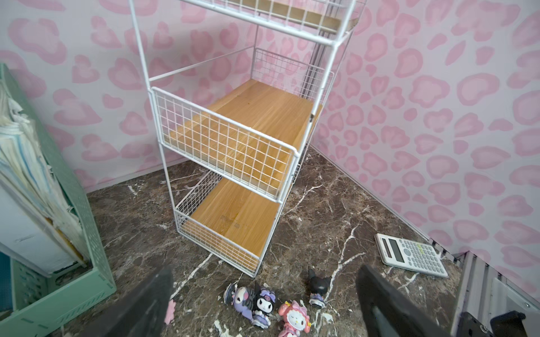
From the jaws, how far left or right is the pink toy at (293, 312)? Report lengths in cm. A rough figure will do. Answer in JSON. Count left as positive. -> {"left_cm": -5}
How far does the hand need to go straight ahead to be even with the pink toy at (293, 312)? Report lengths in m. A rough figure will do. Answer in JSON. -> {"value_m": 0.13}
